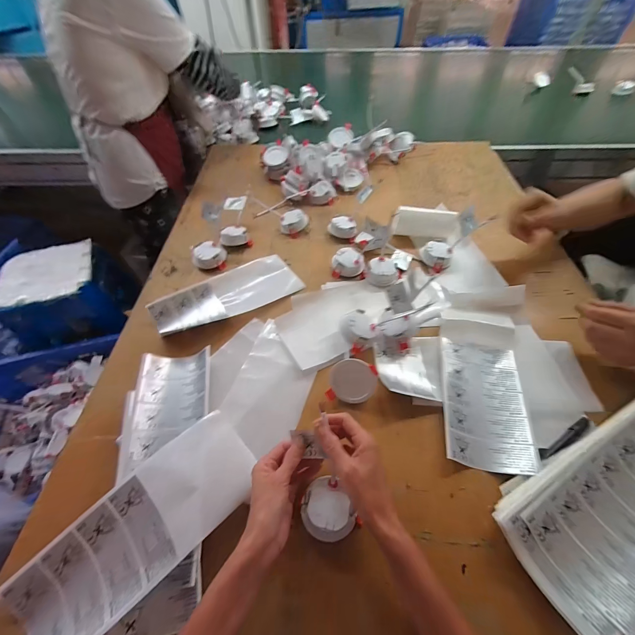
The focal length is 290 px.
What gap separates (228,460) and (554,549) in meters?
0.413

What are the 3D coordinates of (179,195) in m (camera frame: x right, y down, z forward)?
(-0.445, -0.395, 0.940)

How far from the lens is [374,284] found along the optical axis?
612 mm

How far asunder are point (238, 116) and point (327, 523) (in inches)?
51.40

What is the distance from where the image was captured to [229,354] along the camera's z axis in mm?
528

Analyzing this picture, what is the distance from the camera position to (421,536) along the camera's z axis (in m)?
0.374

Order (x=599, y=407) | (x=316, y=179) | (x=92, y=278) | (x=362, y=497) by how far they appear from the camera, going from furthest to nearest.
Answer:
(x=92, y=278) > (x=316, y=179) > (x=599, y=407) > (x=362, y=497)

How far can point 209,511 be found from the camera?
367mm

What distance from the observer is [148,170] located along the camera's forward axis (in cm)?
83.4

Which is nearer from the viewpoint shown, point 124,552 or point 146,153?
point 124,552

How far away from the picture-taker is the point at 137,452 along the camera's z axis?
42.1cm

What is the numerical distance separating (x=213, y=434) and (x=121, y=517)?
137 millimetres

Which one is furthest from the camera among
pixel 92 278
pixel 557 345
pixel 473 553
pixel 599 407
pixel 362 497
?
pixel 92 278

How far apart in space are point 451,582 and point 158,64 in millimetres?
1187

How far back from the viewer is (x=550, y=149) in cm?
118.5

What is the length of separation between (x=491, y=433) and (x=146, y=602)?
0.498m

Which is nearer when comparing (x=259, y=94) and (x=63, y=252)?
(x=63, y=252)

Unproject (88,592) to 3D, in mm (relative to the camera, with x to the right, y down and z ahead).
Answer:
(-261, 313, 331)

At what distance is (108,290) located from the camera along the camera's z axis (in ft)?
3.421

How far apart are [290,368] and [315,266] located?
0.250 meters

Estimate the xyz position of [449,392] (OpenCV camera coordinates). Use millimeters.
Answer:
(216, 122, 474)

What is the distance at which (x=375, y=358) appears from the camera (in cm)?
52.0

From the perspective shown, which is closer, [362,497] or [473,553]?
[362,497]
